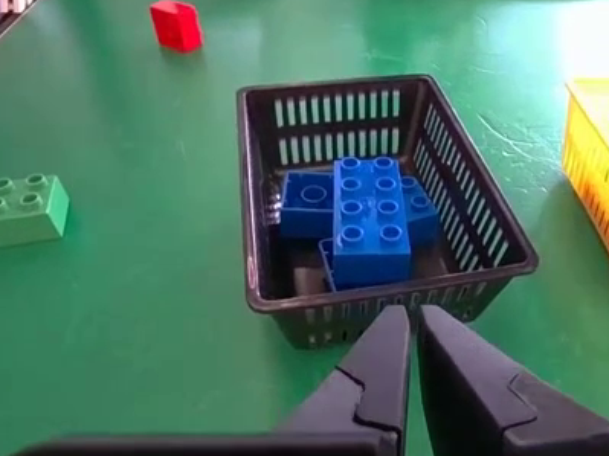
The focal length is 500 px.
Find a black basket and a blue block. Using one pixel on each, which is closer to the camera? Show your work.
Black basket: at (319, 122), depth: about 28.8 cm
Blue block: at (373, 256), depth: about 20.1 cm
Comparison: 20.1 < 28.8
Closer to the camera: blue block
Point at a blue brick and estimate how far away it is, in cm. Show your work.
Position in the image: (420, 211)
Edge pixels: (417, 181), (426, 245)
Size in pixels = sqrt((426 - 417)^2 + (245 - 181)^2) = 65 px
Actual size: about 3.5 cm
Depth = focal length * actual size / size in pixels = 500 * 3.5 / 65 = 26.9 cm
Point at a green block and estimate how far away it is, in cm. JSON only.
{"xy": [6, 212], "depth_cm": 25.0}
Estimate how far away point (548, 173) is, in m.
0.32
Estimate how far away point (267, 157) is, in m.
0.29
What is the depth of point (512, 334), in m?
0.23
